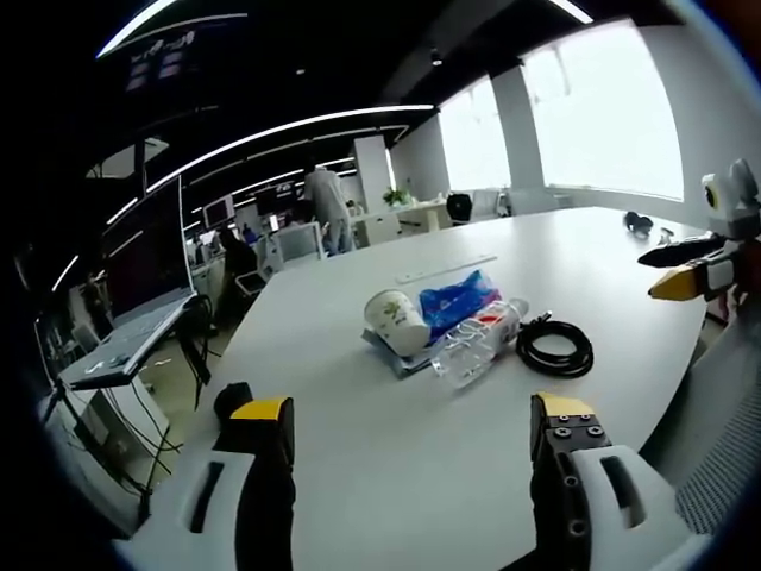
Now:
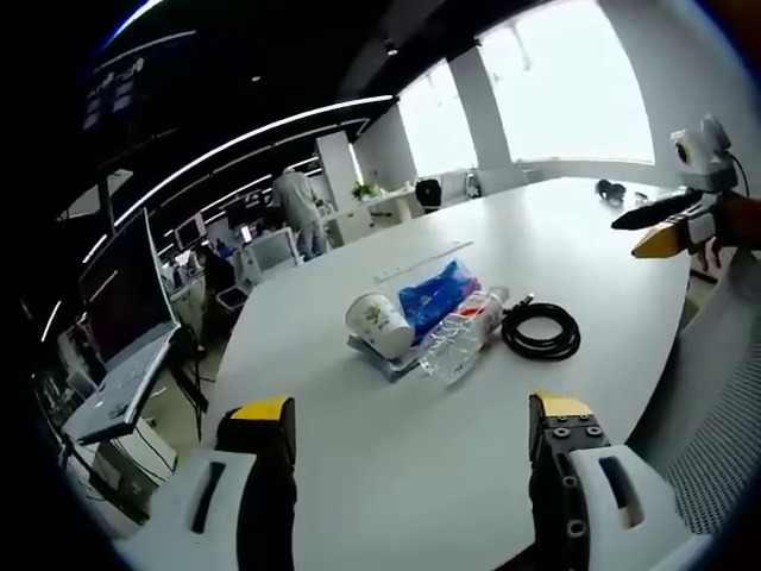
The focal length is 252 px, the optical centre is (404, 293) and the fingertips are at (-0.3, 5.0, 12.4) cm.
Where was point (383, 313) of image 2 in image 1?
[402, 310]
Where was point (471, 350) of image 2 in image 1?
[484, 357]
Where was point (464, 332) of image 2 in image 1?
[480, 338]
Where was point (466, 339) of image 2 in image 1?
[480, 346]
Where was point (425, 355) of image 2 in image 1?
[438, 355]
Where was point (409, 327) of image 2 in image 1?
[426, 327]
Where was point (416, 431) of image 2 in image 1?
[419, 429]
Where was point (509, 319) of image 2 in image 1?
[525, 333]
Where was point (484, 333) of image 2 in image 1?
[499, 343]
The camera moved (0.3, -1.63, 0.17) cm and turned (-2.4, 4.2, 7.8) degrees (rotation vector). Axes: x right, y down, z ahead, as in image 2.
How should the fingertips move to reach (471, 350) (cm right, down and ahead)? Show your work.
In image 1: (484, 357)
Lens distortion: small
Corrected for the turn = (484, 357) rotated by (2.4, -4.2, -7.8) degrees = (470, 335)
Parallax in y = 335 - 350 = -15 px
Pixels from centre = 335 - 293 = 42 px
Depth = (focal length × move down - pixels from centre × move ahead) / parallax = (252 × (-1.63) - 42 × 0.17) / (-15) = (-410.76 - 7.14) / (-15) = -417.9 / (-15) = 27.9 cm
Right of the camera ≈ 7.7 cm
Down from the camera ≈ 6.6 cm
From the fingertips = (right, down, depth) - fingertips = (7.7, 6.6, 27.9) - (-0.3, 5.0, 12.4) = (8.0, 1.6, 15.5) cm
If I closed now, would that point be between the fingertips? no
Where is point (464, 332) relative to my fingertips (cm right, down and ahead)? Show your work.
In image 1: (480, 338)
Lens distortion: small
Corrected for the turn = (480, 338) rotated by (2.4, -4.2, -7.8) degrees = (464, 317)
Parallax in y = 317 - 332 = -15 px
Pixels from centre = 317 - 293 = 24 px
Depth = (focal length × move down - pixels from centre × move ahead) / parallax = (252 × (-1.63) - 24 × 0.17) / (-15) = (-410.76 - 4.08) / (-15) = -414.84 / (-15) = 27.7 cm
Right of the camera ≈ 6.7 cm
Down from the camera ≈ 4.4 cm
From the fingertips = (right, down, depth) - fingertips = (6.7, 4.4, 27.7) - (-0.3, 5.0, 12.4) = (7.0, -0.6, 15.3) cm
If I closed now, would that point be between the fingertips? no
